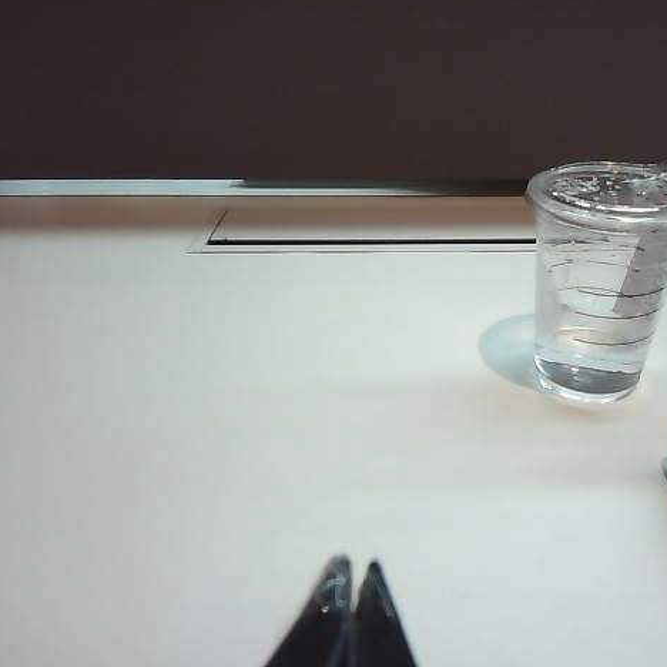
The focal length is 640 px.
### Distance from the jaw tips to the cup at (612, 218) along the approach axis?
250 millimetres more.

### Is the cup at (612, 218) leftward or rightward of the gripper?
right

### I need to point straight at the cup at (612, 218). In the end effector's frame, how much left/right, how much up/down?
Move the gripper 104 millimetres to the right and 32 millimetres down.

